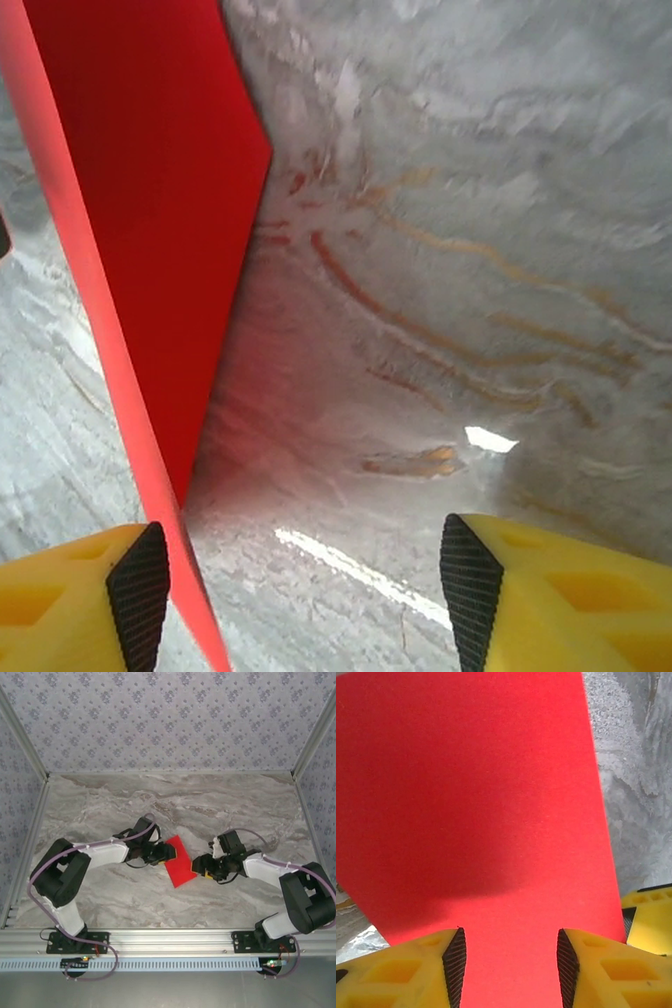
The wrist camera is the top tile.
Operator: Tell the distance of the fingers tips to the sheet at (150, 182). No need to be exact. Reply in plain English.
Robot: roughly 7 cm
